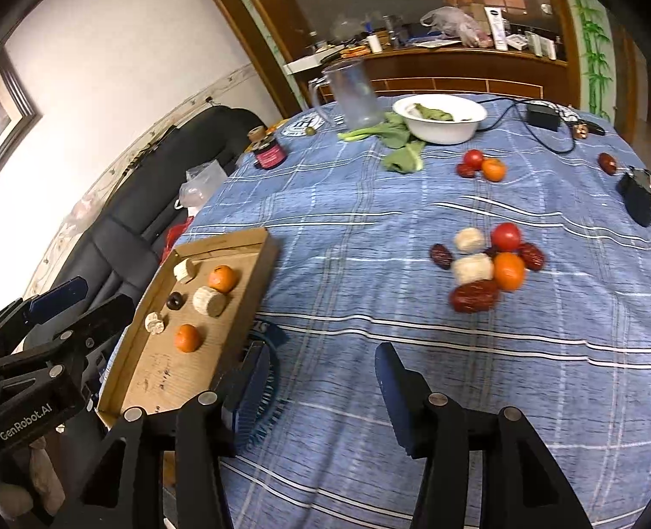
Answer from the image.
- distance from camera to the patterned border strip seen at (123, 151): 38.2 inches
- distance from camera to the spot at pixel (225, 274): 12.1 inches
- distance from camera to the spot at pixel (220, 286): 12.0 inches
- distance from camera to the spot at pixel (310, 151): 19.6 inches
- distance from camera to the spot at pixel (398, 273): 9.9 inches
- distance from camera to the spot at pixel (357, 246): 10.8 inches
